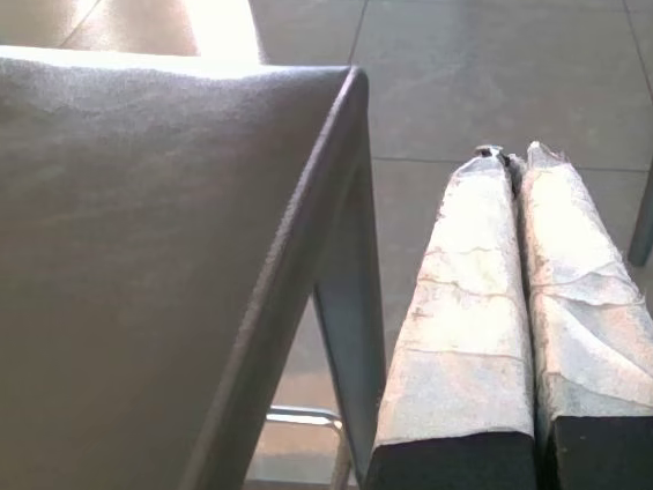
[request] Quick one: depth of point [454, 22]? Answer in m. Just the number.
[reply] 1.588
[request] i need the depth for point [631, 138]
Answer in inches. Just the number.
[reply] 49.7
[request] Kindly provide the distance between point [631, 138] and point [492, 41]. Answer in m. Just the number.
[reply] 0.401
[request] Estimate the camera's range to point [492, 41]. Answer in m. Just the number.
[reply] 1.524
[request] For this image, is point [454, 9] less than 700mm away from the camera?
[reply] no
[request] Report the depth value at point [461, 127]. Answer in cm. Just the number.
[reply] 131.6
